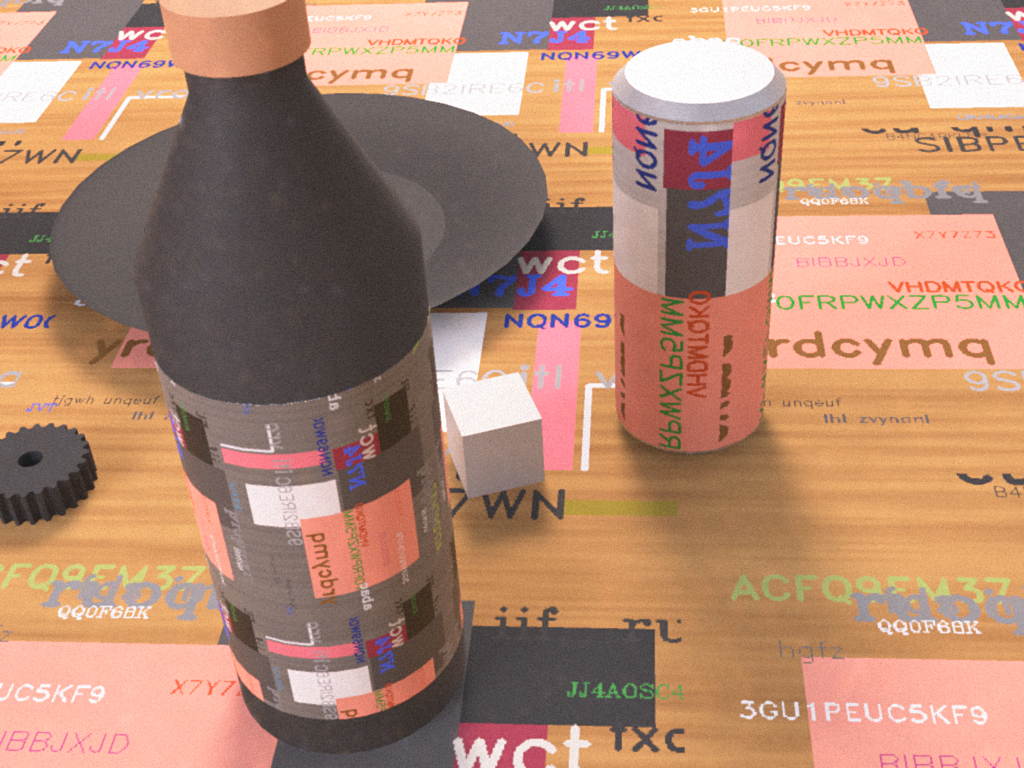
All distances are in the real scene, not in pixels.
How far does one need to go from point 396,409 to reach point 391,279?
0.113 ft

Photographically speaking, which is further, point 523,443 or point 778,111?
point 523,443

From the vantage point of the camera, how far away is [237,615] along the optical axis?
367mm

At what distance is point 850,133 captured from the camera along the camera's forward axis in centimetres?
66.7

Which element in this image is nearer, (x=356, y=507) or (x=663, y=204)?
(x=356, y=507)

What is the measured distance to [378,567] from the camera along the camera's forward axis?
0.350 meters

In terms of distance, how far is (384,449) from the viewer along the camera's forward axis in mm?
332

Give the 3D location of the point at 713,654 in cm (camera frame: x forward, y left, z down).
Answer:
(41.0, -6.0, 8.0)

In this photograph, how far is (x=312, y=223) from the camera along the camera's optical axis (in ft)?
0.981

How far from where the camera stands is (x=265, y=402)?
0.312 meters

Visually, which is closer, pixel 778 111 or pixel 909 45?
pixel 778 111

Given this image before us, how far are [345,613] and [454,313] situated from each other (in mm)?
225

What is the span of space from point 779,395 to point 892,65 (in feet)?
0.969

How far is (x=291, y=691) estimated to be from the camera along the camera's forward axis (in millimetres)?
374

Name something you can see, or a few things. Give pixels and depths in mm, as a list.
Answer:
- can (694, 240): 425 mm
- gear (44, 473): 473 mm

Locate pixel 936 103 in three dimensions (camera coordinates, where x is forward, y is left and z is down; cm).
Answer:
(68.7, -21.2, -14.0)

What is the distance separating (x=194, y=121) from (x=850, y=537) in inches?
10.04

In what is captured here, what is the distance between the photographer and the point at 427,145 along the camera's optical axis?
655mm
